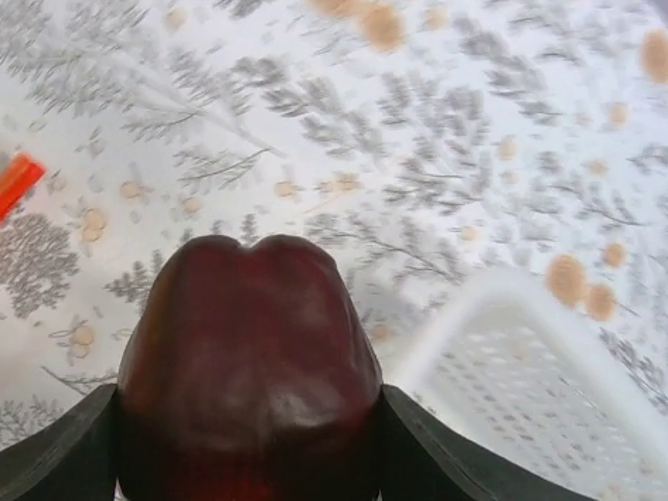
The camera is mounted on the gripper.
The sideways direction that takes the gripper toward the basket at (x=569, y=406) is right.
versus the dark red fake fruit at (x=248, y=399), the basket at (x=569, y=406) in camera depth: farther
Carrying the dark red fake fruit at (x=248, y=399) to the basket at (x=569, y=406) means a horizontal move to the right in the frame.
